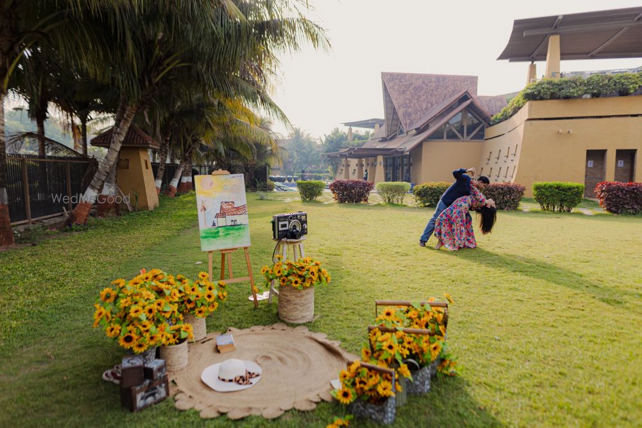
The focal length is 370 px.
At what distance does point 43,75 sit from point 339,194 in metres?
11.6

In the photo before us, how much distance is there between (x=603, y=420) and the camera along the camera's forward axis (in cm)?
237

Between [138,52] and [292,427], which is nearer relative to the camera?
[292,427]

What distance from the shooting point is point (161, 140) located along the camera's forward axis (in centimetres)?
1639

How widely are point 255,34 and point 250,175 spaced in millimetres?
18745

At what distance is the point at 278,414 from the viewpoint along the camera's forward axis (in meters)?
2.45

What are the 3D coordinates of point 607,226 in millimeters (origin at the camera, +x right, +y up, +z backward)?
(8047, -360, -10422)

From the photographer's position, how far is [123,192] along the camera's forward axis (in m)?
13.1

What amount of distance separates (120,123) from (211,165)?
2028cm

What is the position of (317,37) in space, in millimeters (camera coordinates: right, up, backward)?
(-93, 4625, -9727)

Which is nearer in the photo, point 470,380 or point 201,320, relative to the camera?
point 470,380

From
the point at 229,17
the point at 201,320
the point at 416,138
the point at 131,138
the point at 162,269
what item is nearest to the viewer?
the point at 201,320

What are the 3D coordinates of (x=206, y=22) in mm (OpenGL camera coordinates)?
(-2501, 4175, -8102)

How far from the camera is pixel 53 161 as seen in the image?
10.7 metres

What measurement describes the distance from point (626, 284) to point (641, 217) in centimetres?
974

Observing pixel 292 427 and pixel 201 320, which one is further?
pixel 201 320

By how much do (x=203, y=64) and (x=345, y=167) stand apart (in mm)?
27065

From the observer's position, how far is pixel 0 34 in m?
6.89

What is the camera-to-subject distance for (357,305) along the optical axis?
14.3 feet

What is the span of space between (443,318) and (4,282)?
18.7 feet

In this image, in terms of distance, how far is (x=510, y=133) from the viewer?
20.3m

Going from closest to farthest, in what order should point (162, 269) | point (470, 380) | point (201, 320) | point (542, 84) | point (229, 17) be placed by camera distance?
point (470, 380), point (201, 320), point (162, 269), point (229, 17), point (542, 84)

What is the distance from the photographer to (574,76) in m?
18.0
